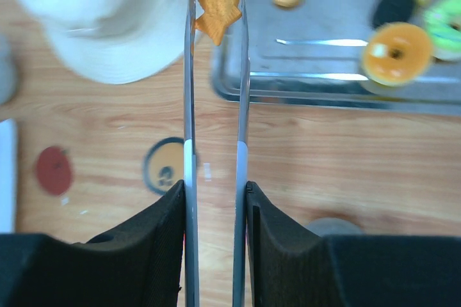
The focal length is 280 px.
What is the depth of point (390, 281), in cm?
3.1
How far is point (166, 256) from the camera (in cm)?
9.4
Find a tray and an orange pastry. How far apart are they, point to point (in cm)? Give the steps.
Tray: at (308, 43), depth ≈ 36.2 cm
Orange pastry: at (396, 57), depth ≈ 31.0 cm
Offset in the image plane ≈ 9.3 cm
Depth offset = 36.2 − 31.0 = 5.2 cm
Distance = √(offset in the image plane² + depth offset²) = √(9.3² + 5.2²) = 10.7 cm
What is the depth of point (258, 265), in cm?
9.0
